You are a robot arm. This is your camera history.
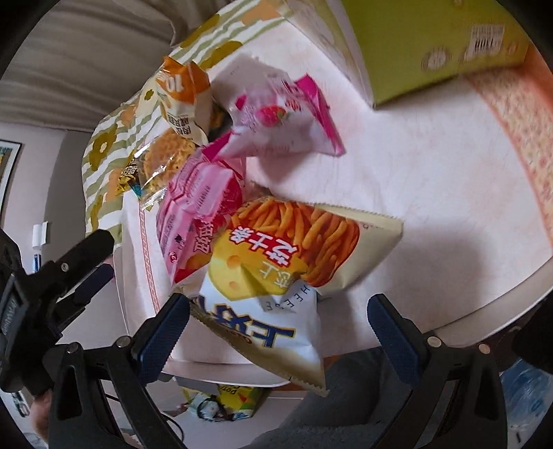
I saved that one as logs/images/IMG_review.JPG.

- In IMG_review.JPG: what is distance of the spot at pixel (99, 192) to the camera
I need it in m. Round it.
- 0.76 m
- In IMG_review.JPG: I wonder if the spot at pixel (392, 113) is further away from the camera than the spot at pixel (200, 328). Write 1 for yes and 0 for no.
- 0
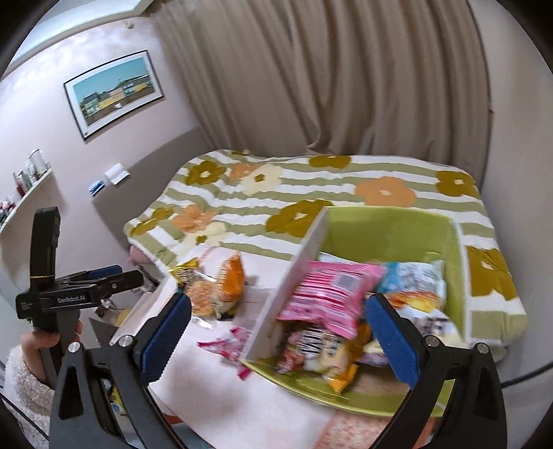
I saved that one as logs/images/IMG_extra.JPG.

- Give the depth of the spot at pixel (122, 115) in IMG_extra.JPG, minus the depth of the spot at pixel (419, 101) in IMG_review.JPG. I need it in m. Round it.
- 0.92 m
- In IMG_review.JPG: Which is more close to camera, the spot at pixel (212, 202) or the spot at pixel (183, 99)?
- the spot at pixel (212, 202)
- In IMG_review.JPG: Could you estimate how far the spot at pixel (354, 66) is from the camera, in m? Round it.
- 0.10 m
